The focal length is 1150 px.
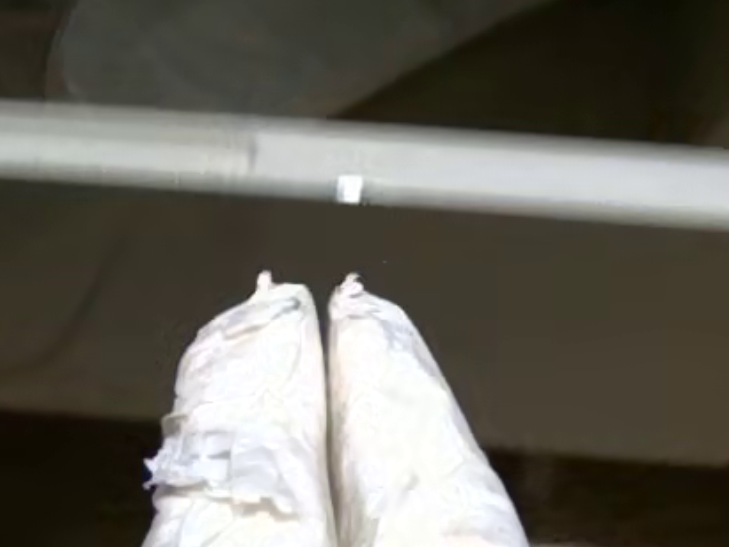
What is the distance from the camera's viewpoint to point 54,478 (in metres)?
0.86

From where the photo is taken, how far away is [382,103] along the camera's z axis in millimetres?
501

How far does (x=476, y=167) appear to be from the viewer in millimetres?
366

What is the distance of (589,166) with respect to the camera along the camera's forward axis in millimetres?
370

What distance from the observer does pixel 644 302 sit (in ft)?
1.40

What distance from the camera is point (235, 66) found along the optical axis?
0.46 m
